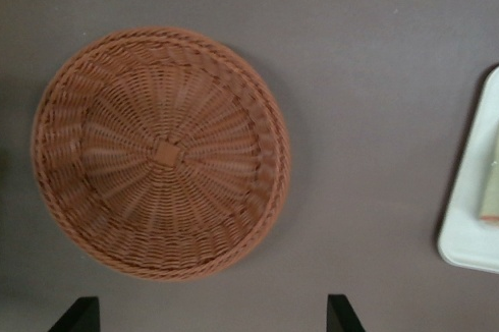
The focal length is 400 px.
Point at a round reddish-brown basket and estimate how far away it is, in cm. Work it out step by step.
Location: (161, 143)
Edges: (33, 153), (289, 153)
Size in the image = 289 - 33 = 256 px
True size ≈ 29.0 cm
Depth = focal length · true size / size in the image = 400 · 29.0 / 256 = 45.3 cm
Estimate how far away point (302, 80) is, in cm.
48.1
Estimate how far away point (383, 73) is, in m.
0.480
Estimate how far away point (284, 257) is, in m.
0.526
